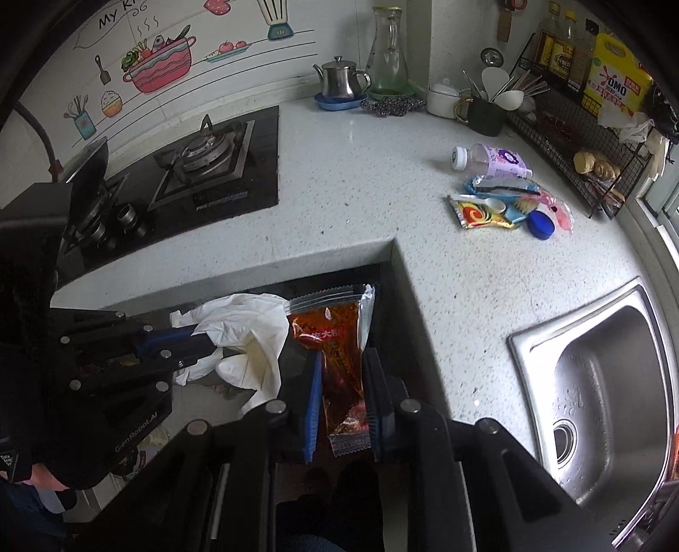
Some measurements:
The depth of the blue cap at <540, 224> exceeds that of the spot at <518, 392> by 0.08 metres.
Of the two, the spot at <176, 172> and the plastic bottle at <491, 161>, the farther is the spot at <176, 172>.
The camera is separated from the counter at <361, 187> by 0.35 metres.
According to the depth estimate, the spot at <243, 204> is 0.35 metres from the camera.
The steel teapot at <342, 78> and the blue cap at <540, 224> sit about 0.50 metres from each other.
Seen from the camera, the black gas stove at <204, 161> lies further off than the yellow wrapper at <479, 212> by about 0.09 metres.
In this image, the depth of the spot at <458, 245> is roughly 0.29 metres.
